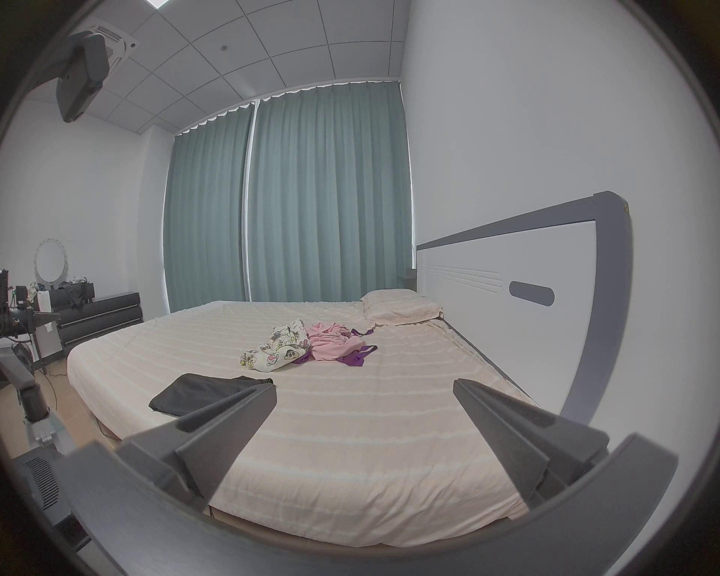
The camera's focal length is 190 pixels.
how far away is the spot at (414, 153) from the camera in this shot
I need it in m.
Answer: Approximately 1.485 m.
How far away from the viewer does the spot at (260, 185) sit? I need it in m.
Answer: Approximately 1.857 m.
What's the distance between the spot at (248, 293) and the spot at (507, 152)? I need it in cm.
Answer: Approximately 239.0 cm.
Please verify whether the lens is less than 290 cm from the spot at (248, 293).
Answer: Yes.
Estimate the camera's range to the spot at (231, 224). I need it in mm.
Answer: Approximately 1929 mm.
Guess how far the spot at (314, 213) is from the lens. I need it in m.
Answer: Approximately 1.878 m.
